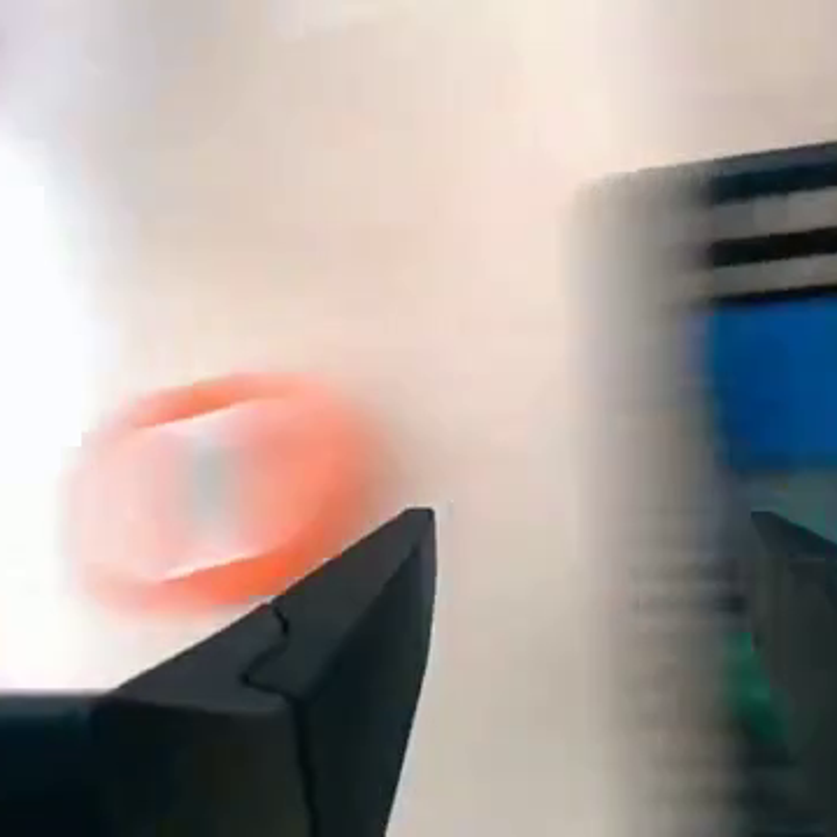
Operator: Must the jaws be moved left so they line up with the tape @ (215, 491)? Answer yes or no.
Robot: Yes
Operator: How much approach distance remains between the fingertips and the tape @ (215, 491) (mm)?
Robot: Around 84 mm
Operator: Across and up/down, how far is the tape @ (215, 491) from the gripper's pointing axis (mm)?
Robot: 93 mm to the left; 34 mm down
